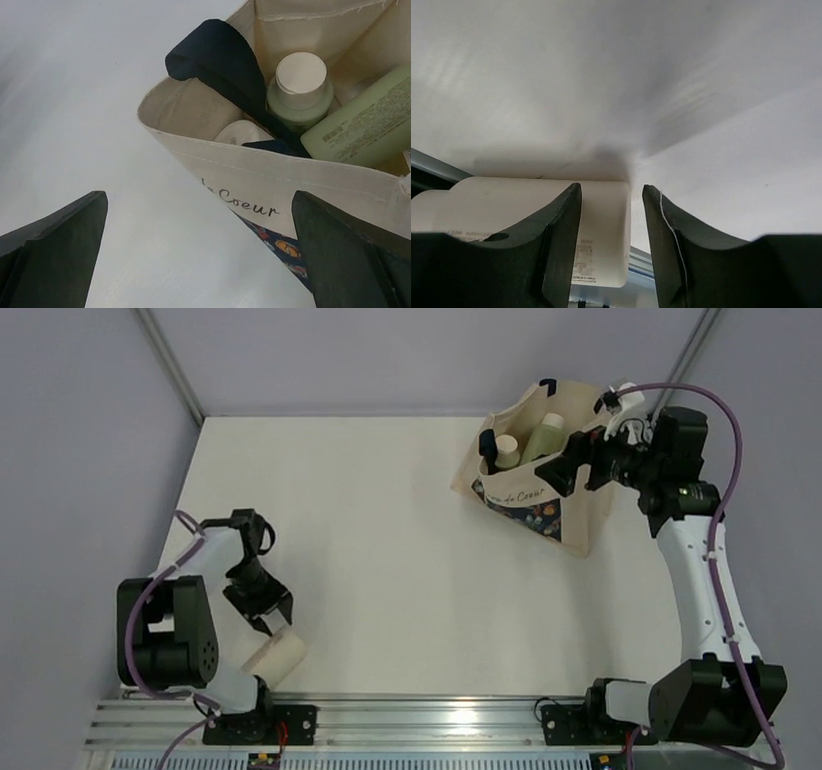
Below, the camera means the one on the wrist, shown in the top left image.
[INFO] side shift to align with the canvas bag seen at [333, 190]: Right: 8.3 cm.
[INFO] the canvas bag seen at [333, 190] distance to camera: 20.3 cm.
